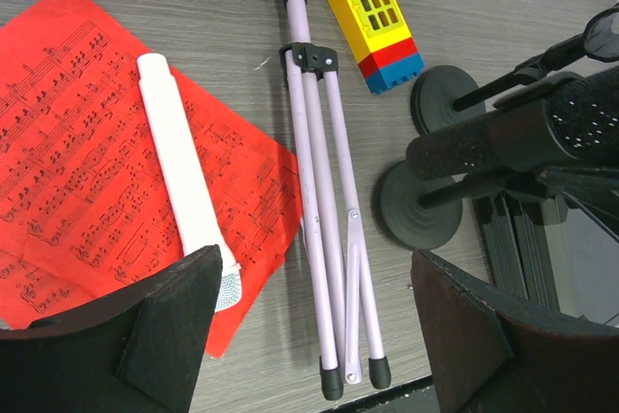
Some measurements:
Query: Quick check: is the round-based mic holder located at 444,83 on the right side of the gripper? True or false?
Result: true
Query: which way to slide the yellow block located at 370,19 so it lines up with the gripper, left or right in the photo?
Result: left
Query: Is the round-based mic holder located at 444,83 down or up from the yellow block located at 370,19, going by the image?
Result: down
